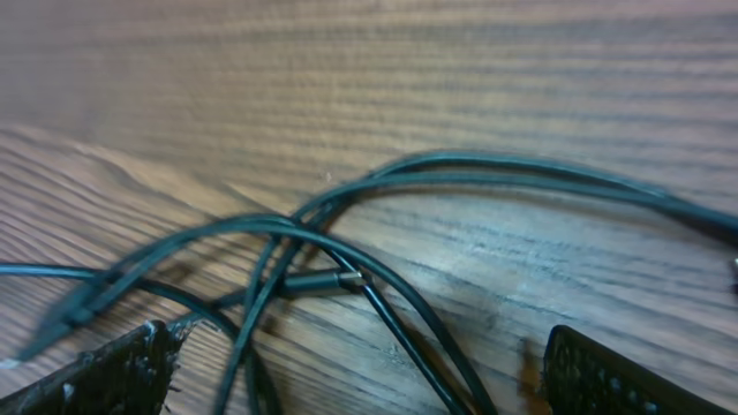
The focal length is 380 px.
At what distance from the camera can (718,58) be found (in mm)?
132

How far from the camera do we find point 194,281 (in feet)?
0.49

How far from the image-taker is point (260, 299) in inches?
5.48

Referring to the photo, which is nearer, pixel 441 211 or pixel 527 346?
pixel 527 346

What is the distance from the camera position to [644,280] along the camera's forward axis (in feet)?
0.38

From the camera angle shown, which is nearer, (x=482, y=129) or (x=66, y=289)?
(x=482, y=129)

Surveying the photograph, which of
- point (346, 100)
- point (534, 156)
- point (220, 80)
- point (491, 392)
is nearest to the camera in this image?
point (491, 392)

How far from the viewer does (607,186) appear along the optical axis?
0.13m

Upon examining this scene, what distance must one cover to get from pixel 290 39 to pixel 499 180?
12.1 centimetres

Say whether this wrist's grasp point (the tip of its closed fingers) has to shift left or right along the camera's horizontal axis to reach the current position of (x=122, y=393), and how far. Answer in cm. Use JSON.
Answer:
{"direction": "left", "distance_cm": 5.0}

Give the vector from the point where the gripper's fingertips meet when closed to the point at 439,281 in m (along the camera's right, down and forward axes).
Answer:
(0.026, -0.009, 0.034)

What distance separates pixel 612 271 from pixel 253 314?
0.405 feet

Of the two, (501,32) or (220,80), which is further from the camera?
(220,80)

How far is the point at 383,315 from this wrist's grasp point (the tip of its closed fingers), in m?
0.03

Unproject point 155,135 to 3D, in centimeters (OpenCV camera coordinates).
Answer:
(-10.3, -3.4, 18.1)

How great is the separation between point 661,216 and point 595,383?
0.245 feet

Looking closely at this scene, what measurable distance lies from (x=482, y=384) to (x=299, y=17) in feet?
0.58

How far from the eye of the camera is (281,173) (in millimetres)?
158

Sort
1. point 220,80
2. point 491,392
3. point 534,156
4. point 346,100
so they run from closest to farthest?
point 491,392
point 534,156
point 346,100
point 220,80

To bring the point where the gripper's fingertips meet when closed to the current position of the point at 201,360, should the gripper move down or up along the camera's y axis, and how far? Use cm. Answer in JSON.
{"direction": "down", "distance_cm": 2.3}

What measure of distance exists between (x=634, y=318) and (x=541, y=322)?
0.03 meters

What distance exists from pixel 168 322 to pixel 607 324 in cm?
15.6

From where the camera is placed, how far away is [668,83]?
13.3cm

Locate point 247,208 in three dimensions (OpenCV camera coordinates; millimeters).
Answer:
(-49, 1, 156)

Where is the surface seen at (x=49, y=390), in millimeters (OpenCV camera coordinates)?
(-52, 30, 61)

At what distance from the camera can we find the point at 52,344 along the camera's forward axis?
6.17 inches

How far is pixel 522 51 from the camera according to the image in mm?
151
